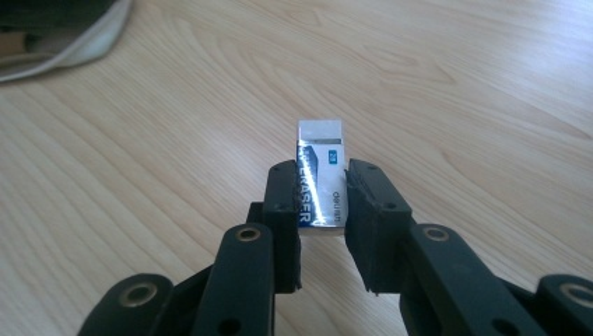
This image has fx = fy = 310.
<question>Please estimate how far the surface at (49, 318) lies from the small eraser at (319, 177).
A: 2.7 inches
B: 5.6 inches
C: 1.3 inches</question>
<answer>B</answer>
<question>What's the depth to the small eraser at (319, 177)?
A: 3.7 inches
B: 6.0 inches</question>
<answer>A</answer>
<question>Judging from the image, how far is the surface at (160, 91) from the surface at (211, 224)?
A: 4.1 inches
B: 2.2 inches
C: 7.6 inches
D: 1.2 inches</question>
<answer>A</answer>
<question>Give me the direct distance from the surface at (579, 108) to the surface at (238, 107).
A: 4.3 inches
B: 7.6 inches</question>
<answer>B</answer>
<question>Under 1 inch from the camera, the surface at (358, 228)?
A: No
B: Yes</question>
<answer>A</answer>
